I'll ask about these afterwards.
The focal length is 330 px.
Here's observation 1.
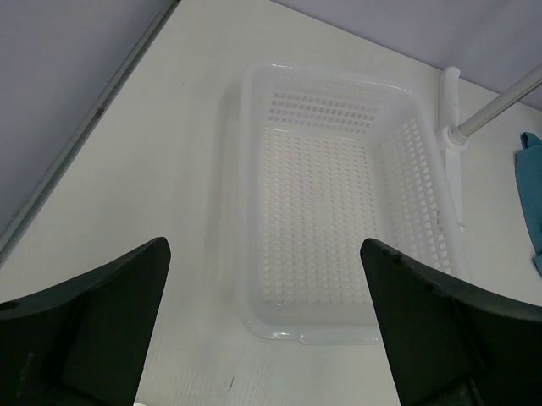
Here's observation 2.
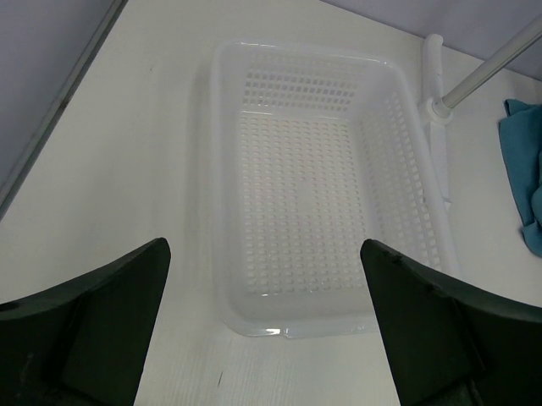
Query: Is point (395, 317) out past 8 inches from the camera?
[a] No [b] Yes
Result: a
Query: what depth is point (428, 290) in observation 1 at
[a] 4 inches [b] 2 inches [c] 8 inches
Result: a
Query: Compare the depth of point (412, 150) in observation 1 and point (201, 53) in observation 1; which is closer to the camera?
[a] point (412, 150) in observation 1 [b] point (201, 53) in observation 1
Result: a
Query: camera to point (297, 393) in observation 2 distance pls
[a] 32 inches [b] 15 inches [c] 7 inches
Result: b
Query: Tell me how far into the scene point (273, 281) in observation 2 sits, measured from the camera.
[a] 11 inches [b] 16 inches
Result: b
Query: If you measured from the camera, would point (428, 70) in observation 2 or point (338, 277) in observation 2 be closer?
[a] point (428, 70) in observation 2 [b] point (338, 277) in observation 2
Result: b
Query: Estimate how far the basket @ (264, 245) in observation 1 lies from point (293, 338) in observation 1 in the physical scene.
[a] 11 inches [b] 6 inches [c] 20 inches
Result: b
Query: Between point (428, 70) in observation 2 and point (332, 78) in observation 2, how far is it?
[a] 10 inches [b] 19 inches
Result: a
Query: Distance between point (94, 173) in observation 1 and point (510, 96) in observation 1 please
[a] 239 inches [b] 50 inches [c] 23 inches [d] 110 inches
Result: c
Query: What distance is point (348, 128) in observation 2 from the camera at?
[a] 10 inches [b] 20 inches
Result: b
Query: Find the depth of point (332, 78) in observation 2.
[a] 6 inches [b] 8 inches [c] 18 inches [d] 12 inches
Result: c
